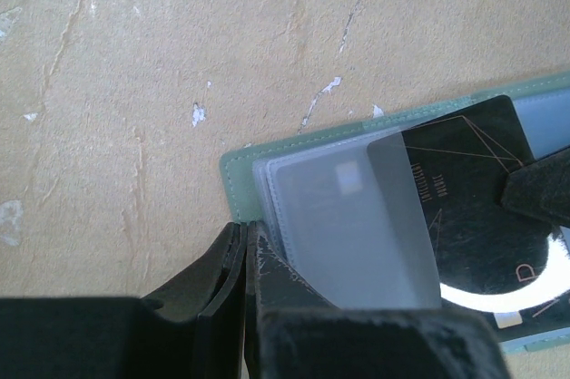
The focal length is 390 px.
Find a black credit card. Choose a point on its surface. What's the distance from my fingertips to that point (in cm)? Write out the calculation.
Where the fingertips would meet: at (247, 231), depth: about 14.8 cm
Black credit card: at (504, 263), depth: about 14.2 cm
Forward = object depth - fingertip depth = 14.2 - 14.8 = -0.6 cm
Right of the fingertips: about 9.4 cm
Down from the fingertips: about 1.1 cm
Distance = sqrt(forward^2 + right^2 + down^2) = sqrt((-0.6)^2 + 9.4^2 + 1.1^2) = 9.5 cm
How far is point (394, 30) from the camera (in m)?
0.156
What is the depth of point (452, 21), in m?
0.157
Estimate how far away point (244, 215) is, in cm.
15.4
